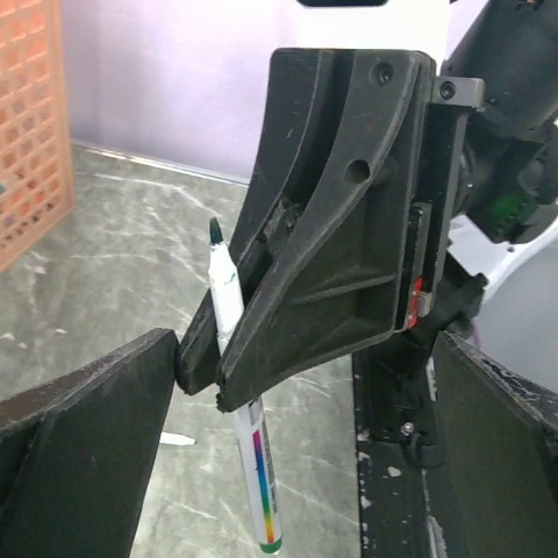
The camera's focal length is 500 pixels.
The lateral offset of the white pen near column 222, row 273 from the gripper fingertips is 2 cm left.
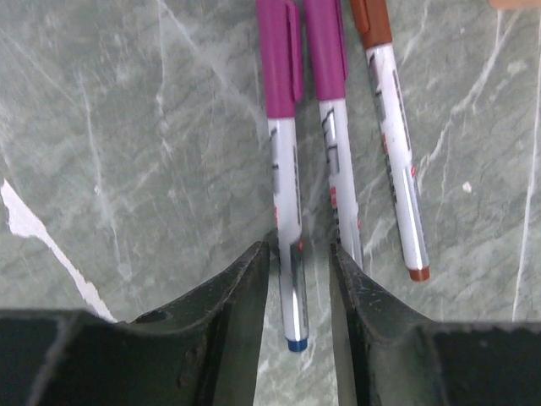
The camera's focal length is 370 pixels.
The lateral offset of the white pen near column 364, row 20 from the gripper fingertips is 2 cm right.
